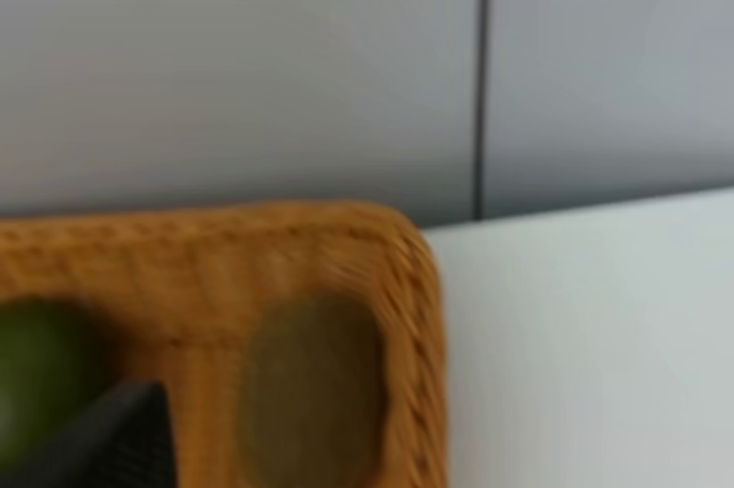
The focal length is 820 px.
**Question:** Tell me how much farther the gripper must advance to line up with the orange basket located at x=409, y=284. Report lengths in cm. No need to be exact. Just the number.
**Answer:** 18

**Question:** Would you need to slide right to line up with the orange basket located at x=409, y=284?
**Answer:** No.

